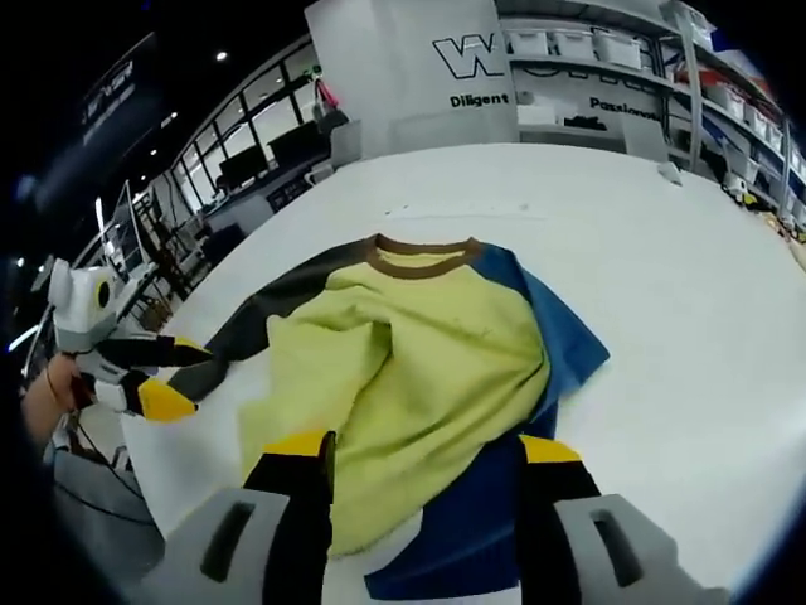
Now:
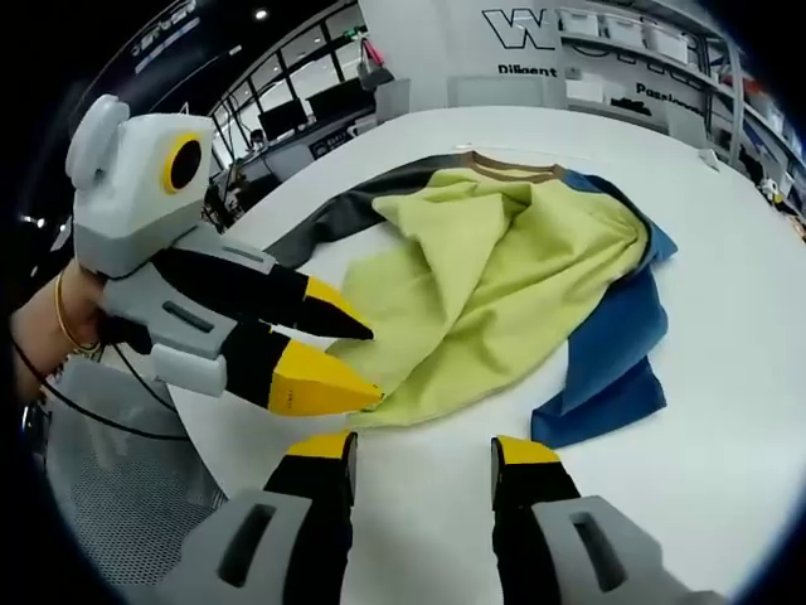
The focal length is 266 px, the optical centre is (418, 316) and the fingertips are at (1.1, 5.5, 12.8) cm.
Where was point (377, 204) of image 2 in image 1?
[268, 324]
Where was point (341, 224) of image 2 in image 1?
[251, 338]
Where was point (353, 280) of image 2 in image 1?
[243, 424]
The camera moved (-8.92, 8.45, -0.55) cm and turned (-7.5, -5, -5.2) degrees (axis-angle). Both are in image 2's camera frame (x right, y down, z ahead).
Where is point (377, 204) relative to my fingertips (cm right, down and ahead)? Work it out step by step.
Match in image 1: (268, 324)
Lens distortion: too large to triangulate
Depth by eye ≈ 26.1 cm
Right of the camera ≈ -4.3 cm
Down from the camera ≈ -11.8 cm
From the fingertips = (right, down, depth) − fingertips = (-4.3, -11.8, 26.1) − (1.1, 5.5, 12.8) = (-5.4, -17.3, 13.3) cm
Between the fingers? no
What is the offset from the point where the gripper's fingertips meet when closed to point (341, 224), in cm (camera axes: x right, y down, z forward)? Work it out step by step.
Match in image 1: (251, 338)
Lens distortion: too large to triangulate
Depth by eye ≈ 29.4 cm
Right of the camera ≈ -9.1 cm
Down from the camera ≈ -10.9 cm
From the fingertips = (right, down, depth) − fingertips = (-9.1, -10.9, 29.4) − (1.1, 5.5, 12.8) = (-10.2, -16.4, 16.6) cm
Between the fingers? no
